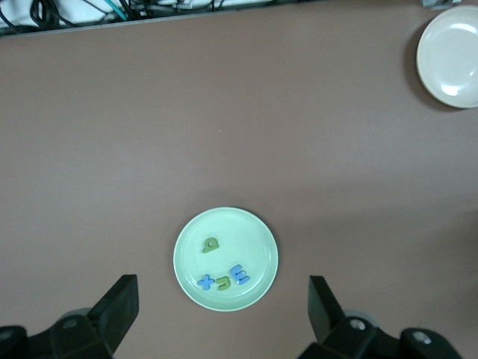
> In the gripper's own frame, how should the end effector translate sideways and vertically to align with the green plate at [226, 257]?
0.020 meters to the left / 0.122 meters down
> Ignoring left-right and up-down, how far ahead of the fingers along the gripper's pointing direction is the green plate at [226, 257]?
0.402 meters
